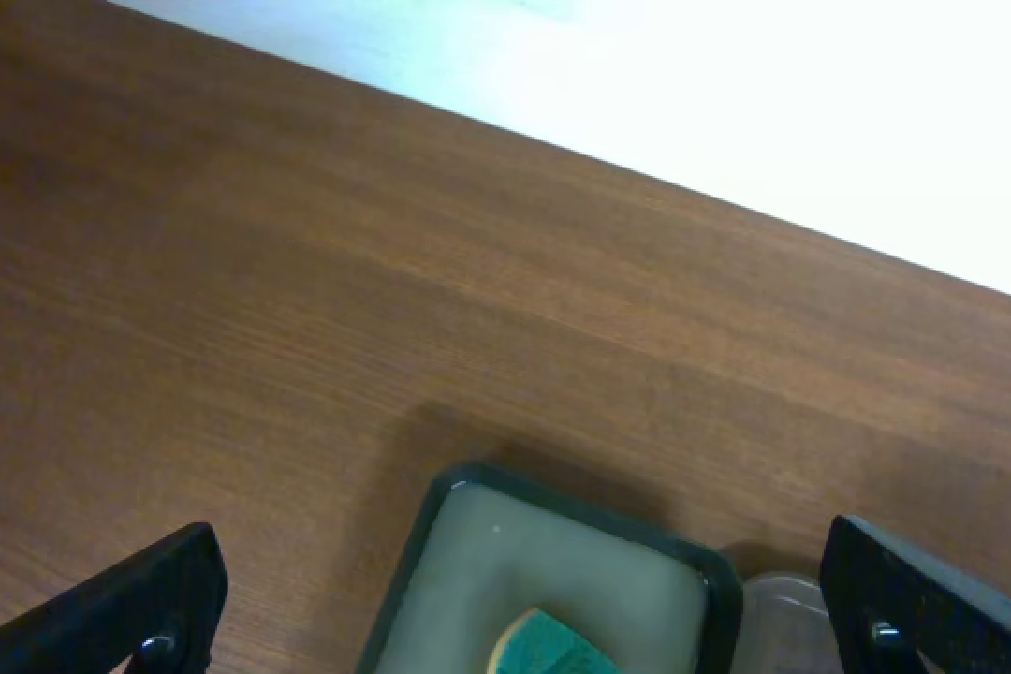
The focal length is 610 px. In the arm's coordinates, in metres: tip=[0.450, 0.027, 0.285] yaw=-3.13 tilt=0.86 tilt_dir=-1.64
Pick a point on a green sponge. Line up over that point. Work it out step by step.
Green sponge: at (540, 646)
Where the gripper would land: (475, 584)
Error right in the image ≈ 0.036 m
Error up in the image ≈ -0.031 m
Image right, in the arm's axes = (cos(yaw), sin(yaw)) = (cos(-3.13), sin(-3.13)) = (-1.000, -0.012)
Image up, in the arm's axes = (-sin(yaw), cos(yaw)) = (0.012, -1.000)
Move = error right × image right + error up × image up = 0.036 × (-1.000, -0.012) + (-0.031) × (0.012, -1.000) = (-0.036, 0.031) m
Target = tip + move = (0.450, 0.027) + (-0.036, 0.031) = (0.414, 0.058) m
Length of the move = √((-0.036)² + 0.031²) = 0.048 m
Lined up before moving (within 0.02 m)? 0.048 ≥ 0.02, so no
